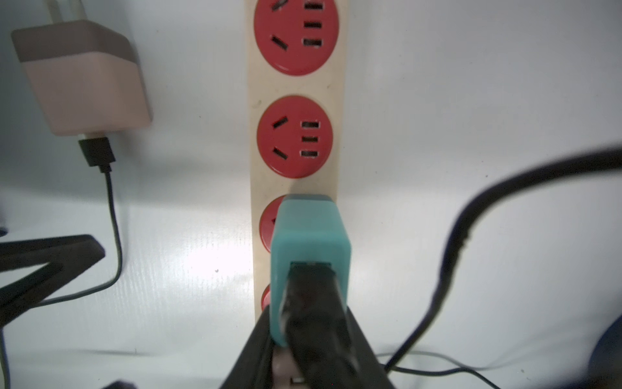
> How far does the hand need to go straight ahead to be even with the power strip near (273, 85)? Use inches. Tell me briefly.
Around 1.9 inches to go.
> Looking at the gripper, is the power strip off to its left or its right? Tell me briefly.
Left for the power strip.
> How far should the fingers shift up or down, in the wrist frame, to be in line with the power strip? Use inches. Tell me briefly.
Approximately 3.3 inches up.
